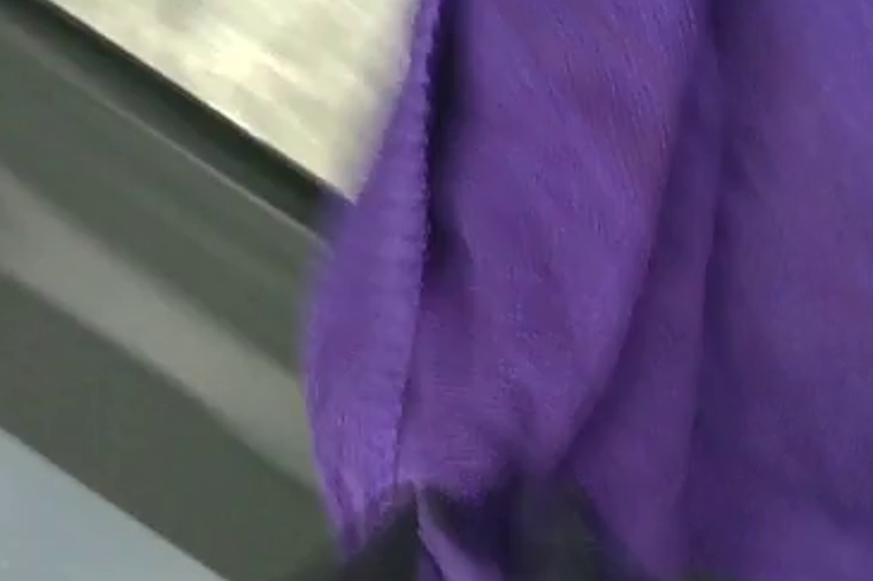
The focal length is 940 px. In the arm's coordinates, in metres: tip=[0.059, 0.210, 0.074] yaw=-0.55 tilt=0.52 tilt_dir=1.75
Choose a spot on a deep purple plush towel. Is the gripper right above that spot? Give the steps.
Deep purple plush towel: pixel (675, 254)
Where the gripper would land: (559, 403)
Error right in the image ≈ 0.015 m
Error up in the image ≈ 0.023 m
Image right, in the arm's axes = (cos(yaw), sin(yaw)) = (cos(-0.55), sin(-0.55)) = (0.853, -0.523)
Image up, in the arm's axes = (-sin(yaw), cos(yaw)) = (0.523, 0.853)
Move = error right × image right + error up × image up = 0.015 × (0.853, -0.523) + 0.023 × (0.523, 0.853) = (0.025, 0.012) m
Goal = tip + move = (0.059, 0.210) + (0.025, 0.012) = (0.084, 0.222) m
Distance to move = √(0.025² + 0.012²) = 0.028 m
Lined up (within 0.02 m)? 0.028 ≥ 0.02, so no
